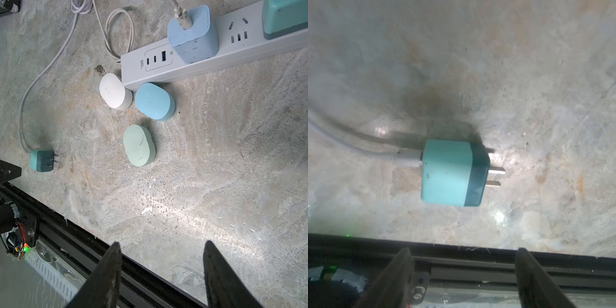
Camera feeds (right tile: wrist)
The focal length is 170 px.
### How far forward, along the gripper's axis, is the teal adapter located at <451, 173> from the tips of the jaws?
0.041 m.

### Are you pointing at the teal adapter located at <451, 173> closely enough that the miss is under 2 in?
Yes.

